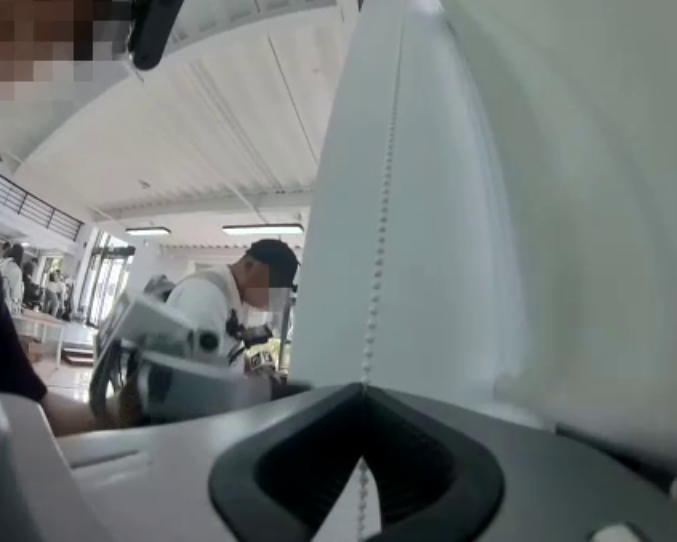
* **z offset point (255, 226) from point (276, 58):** 1.96 m
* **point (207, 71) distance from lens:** 1.38 m
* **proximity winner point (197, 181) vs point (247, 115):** point (247, 115)
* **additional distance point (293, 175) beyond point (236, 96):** 0.95 m
